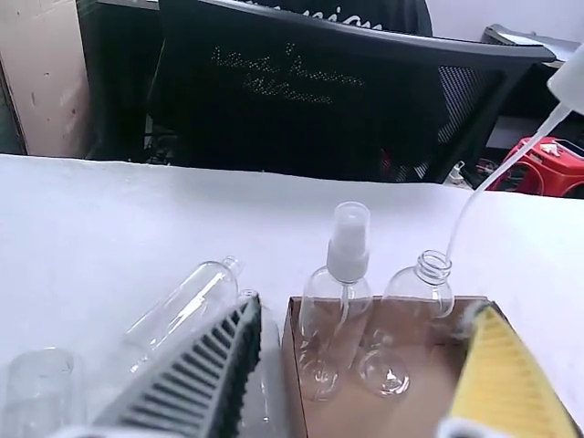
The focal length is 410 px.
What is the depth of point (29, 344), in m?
0.245
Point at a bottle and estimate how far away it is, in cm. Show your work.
Position in the image: (187, 305)
Opposite edges: (91, 385), (240, 265)
Size in the image = sqrt((240 - 91)**2 + (385 - 265)**2) = 191 px
Physical size ~ 12.4 cm
Distance from the camera = focal length * physical size / size in the image = 410 * 12.4 / 191 = 26.6 cm
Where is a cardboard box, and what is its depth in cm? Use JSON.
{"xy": [358, 412], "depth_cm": 25.4}
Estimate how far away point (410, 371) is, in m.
0.281
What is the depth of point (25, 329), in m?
0.250
